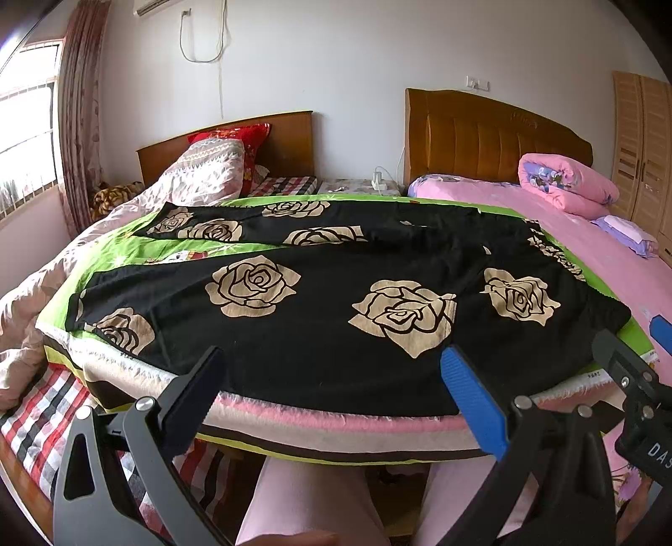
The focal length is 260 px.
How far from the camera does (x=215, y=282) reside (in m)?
0.33

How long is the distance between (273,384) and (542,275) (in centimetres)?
39.2

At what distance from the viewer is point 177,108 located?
140.9cm

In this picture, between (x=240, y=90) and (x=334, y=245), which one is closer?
(x=334, y=245)

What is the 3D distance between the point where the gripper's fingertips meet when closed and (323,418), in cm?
9.6

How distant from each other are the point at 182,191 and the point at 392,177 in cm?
137.5

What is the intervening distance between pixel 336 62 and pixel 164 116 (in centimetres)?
140.0

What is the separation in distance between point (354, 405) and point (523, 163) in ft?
6.21

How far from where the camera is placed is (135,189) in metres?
1.50

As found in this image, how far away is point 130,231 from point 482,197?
1.39 m

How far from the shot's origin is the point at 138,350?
0.23 metres

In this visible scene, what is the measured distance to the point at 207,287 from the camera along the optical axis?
1.058 ft

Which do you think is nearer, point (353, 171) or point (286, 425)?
point (286, 425)

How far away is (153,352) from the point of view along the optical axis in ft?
0.75

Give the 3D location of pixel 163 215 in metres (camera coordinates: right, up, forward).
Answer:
(-0.487, 0.165, 0.597)

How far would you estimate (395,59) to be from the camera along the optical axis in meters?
1.23

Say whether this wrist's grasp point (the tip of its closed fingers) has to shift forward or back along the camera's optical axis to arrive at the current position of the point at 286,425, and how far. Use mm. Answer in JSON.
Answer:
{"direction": "forward", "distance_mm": 53}

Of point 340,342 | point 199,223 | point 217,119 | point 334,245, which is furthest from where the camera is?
point 217,119

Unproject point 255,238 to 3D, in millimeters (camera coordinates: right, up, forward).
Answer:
(-143, 63, 445)

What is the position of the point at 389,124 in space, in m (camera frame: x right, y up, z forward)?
(0.362, 1.007, 1.494)

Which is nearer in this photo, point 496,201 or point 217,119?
point 496,201

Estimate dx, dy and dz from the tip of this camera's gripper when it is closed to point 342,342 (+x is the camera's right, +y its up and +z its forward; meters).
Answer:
(0.008, -0.031, 0.110)

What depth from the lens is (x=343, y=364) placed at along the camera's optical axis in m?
0.22

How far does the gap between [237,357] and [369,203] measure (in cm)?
47.1

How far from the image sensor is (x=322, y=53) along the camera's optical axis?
4.084 feet

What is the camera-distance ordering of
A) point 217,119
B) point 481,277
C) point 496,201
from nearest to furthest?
1. point 481,277
2. point 496,201
3. point 217,119

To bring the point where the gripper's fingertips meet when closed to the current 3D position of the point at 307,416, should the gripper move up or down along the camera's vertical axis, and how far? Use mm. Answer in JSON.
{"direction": "down", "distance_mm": 80}
